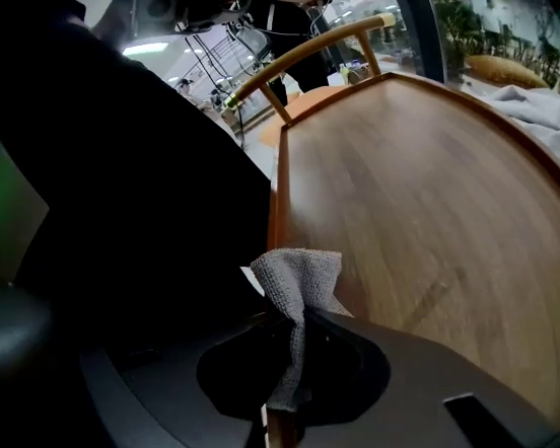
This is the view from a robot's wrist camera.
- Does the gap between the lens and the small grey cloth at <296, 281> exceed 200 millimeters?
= No.
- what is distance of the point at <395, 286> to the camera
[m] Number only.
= 0.079
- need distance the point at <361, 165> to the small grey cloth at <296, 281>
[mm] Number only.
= 136
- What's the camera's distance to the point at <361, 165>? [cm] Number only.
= 14.7
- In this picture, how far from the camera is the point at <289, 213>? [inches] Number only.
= 7.1
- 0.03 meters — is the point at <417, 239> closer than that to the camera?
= No.
